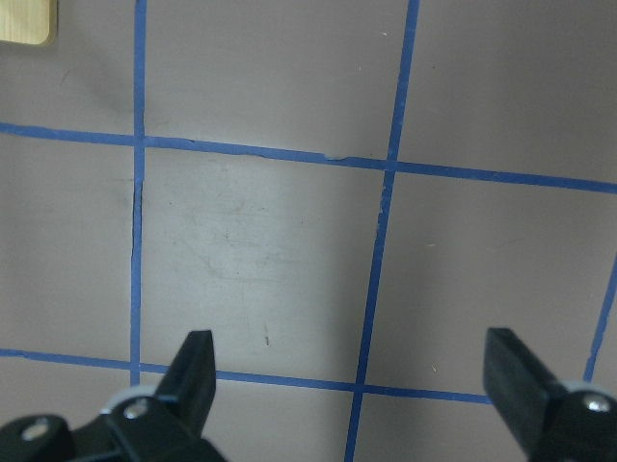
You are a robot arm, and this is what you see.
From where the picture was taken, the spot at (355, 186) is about 435 mm away.
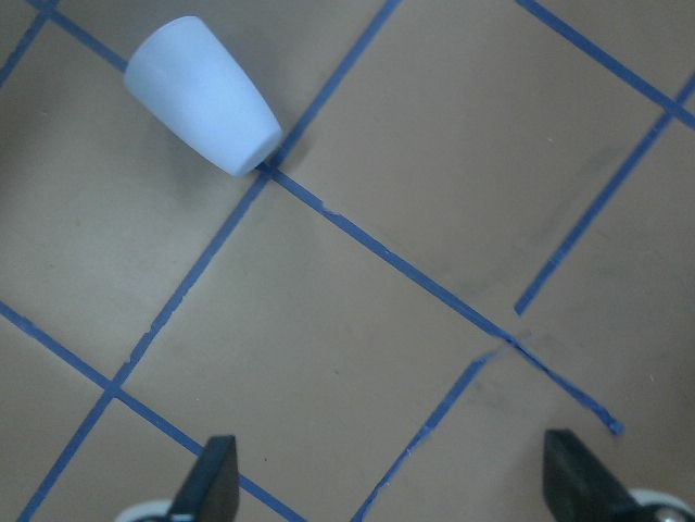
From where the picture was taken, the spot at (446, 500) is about 443 mm away.
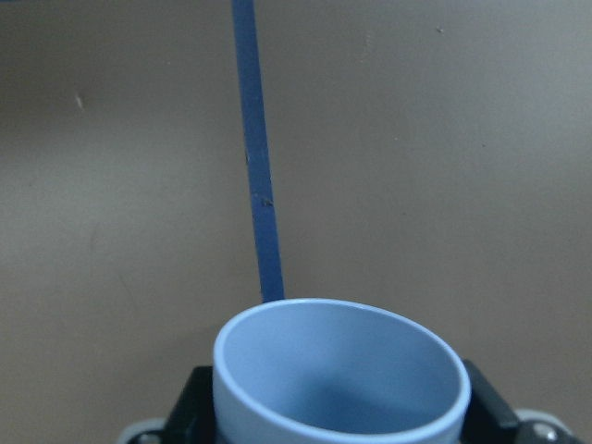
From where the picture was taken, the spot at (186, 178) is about 189 mm away.
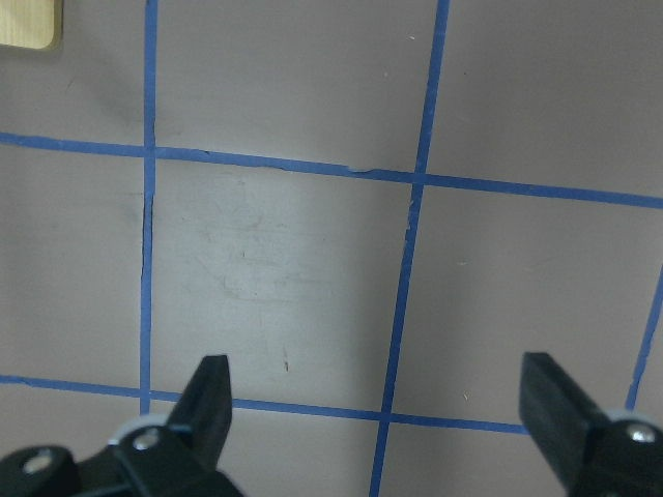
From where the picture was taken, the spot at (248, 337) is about 466 mm away.
